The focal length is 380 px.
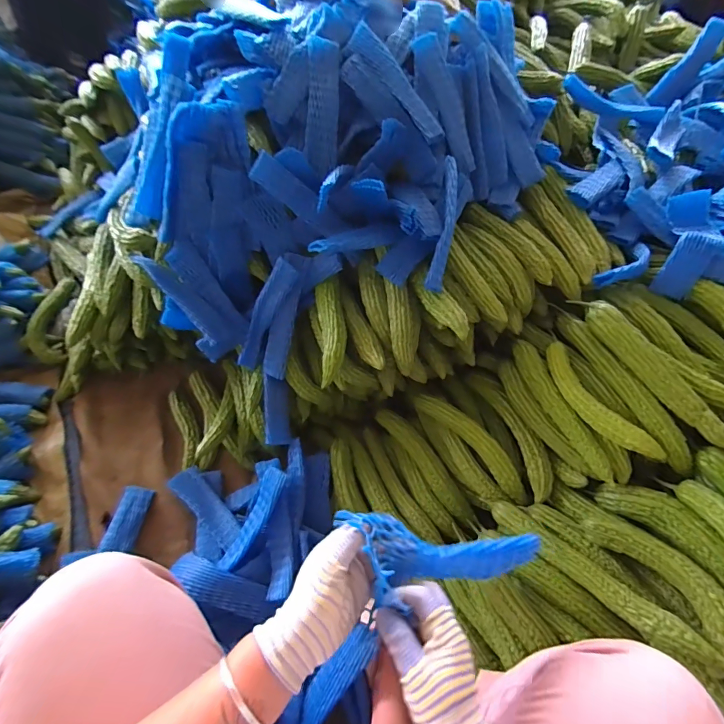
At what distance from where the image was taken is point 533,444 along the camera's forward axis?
0.68 meters

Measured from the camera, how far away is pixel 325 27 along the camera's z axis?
2.180ft

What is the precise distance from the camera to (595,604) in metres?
0.54

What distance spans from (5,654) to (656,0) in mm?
2265

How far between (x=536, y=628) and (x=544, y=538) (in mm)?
121

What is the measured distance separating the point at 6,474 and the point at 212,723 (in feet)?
2.56

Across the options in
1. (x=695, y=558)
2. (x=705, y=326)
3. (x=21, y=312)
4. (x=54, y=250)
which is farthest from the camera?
(x=54, y=250)

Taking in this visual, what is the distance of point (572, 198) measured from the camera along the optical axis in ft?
2.44

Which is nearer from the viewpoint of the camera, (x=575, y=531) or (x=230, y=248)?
(x=575, y=531)

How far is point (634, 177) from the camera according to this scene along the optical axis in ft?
2.48

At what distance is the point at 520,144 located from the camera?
2.425 feet

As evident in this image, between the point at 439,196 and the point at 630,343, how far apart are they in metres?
0.40

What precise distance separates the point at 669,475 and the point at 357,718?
59.9cm

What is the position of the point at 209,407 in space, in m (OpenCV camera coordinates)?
(-0.338, 0.100, 0.846)

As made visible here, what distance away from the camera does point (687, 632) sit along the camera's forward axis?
1.520ft

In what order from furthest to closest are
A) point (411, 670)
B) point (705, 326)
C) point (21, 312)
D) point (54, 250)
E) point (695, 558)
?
point (54, 250) > point (21, 312) > point (705, 326) > point (695, 558) > point (411, 670)

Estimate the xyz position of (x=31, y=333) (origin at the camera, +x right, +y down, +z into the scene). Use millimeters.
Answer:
(-812, -70, 941)

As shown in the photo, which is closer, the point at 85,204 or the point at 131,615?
the point at 131,615

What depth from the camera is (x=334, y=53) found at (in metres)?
0.66

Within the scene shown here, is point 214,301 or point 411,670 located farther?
point 214,301

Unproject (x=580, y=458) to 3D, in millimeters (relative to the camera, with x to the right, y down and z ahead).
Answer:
(351, 155, 616)

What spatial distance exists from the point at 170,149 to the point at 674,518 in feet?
3.11

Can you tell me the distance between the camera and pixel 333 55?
663 millimetres
